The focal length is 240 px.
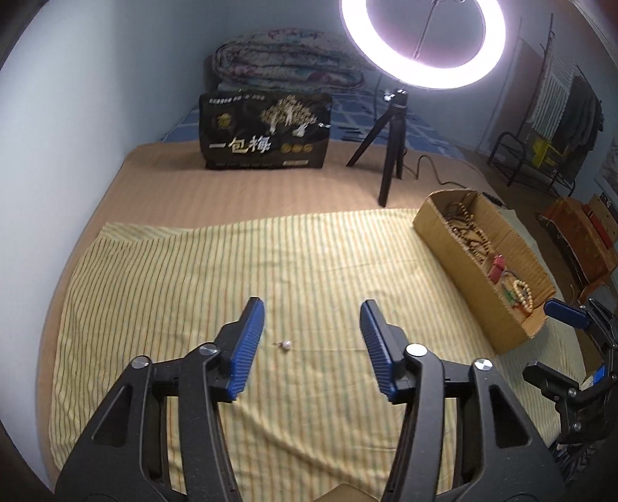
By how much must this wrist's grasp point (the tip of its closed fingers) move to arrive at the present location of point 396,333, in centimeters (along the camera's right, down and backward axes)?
(3.5, 0.1, 4.4)

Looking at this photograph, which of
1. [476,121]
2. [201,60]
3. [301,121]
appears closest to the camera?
[301,121]

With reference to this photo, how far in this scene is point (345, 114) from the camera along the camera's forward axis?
77.8 centimetres

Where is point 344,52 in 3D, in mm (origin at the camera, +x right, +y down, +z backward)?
(154, -848, -798)

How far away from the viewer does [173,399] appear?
0.170 metres

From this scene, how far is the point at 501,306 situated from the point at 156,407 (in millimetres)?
325

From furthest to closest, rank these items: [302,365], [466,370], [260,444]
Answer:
1. [302,365]
2. [260,444]
3. [466,370]

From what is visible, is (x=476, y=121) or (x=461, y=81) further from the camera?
(x=476, y=121)

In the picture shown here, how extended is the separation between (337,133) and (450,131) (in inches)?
65.87

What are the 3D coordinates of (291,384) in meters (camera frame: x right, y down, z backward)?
(-0.017, 0.136, -0.202)

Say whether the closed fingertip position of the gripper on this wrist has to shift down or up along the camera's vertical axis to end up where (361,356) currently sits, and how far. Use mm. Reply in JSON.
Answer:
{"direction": "down", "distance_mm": 83}

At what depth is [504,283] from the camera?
0.302 metres

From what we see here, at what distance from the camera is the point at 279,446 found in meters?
0.159

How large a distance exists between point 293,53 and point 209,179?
833mm

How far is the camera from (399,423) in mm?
179

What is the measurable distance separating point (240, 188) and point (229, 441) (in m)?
0.368

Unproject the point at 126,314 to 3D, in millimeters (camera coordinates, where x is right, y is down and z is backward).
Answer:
(-219, 84, -213)

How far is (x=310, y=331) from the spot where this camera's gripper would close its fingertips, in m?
0.126

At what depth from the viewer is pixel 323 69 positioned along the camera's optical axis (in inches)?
34.80

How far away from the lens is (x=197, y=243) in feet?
0.977

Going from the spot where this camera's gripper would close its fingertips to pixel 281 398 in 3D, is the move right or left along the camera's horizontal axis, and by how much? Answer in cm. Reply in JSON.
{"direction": "left", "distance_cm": 2.6}

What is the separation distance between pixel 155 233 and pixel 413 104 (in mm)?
1896

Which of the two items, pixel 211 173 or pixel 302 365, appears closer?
pixel 302 365

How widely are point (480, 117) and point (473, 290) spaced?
2.169 meters

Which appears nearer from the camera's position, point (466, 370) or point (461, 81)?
point (466, 370)

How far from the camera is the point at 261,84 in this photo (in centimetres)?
89.8

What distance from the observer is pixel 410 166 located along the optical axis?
522mm
